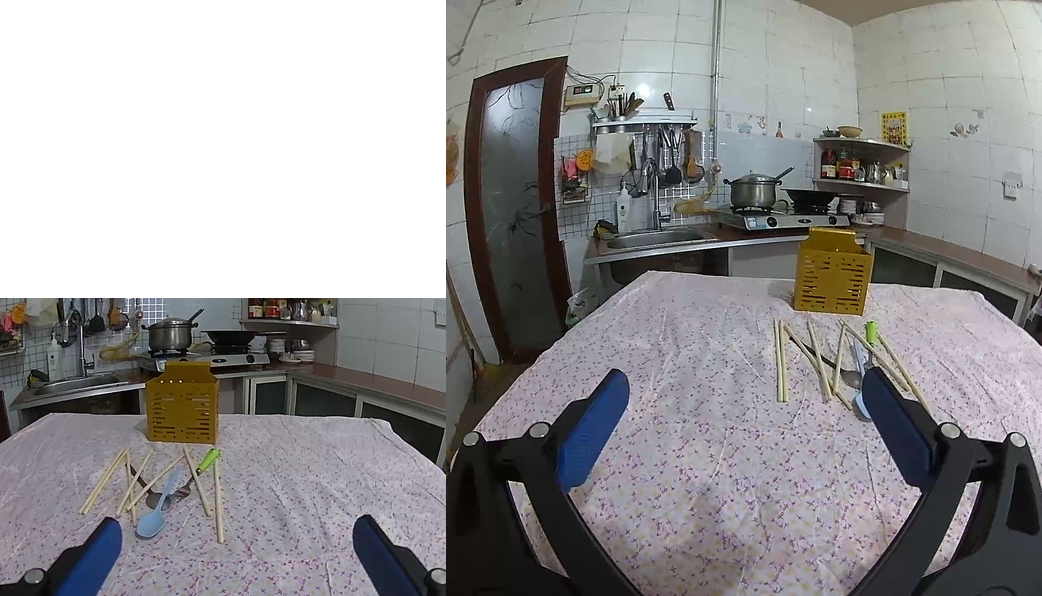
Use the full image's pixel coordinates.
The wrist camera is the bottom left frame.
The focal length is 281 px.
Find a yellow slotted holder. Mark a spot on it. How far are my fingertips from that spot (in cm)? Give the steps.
Where the fingertips would meet: pixel (238, 512), depth: about 12.9 cm
Yellow slotted holder: pixel (181, 408), depth: about 57.9 cm
Forward = object depth - fingertip depth = 57.9 - 12.9 = 45.0 cm
Right of the fingertips: about -11.4 cm
Down from the fingertips: about -9.1 cm
Distance = sqrt(forward^2 + right^2 + down^2) = sqrt(45.0^2 + (-11.4)^2 + (-9.1)^2) = 47.3 cm
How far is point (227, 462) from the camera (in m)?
0.517
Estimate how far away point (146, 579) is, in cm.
25.4
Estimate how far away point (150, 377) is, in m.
1.336
